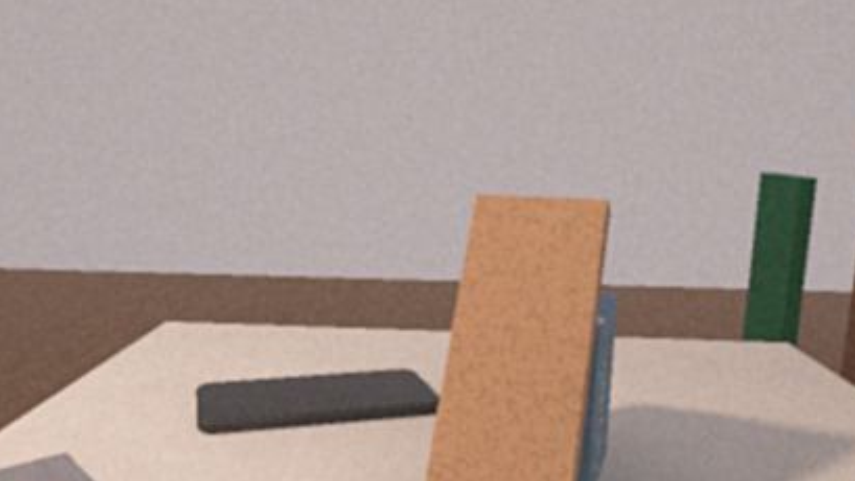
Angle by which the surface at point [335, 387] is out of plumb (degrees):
90
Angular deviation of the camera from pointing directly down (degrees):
82
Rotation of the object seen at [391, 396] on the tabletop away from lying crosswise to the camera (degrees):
18
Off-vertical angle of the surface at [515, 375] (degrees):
29
